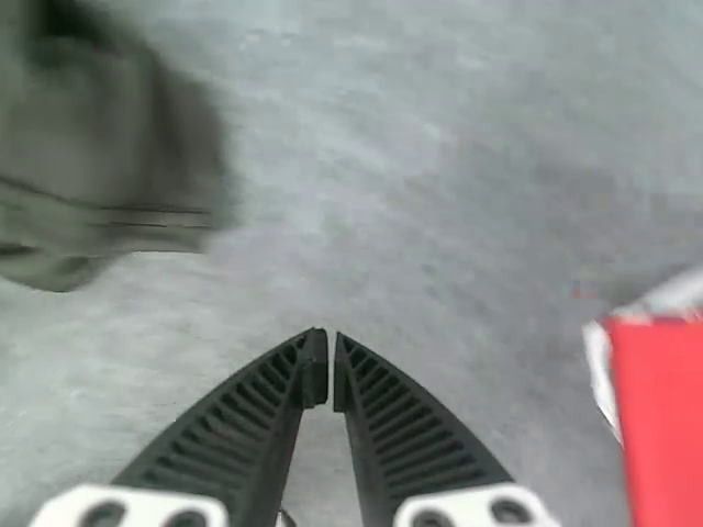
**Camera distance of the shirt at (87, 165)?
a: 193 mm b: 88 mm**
a

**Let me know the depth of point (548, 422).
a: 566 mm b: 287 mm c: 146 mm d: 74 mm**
b

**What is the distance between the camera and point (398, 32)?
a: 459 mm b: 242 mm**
b

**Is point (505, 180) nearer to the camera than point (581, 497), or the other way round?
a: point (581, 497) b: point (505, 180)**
b

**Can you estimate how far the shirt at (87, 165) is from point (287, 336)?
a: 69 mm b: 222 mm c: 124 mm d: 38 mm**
c

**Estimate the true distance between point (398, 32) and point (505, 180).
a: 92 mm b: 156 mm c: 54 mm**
a

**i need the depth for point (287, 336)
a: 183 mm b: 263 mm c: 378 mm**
b

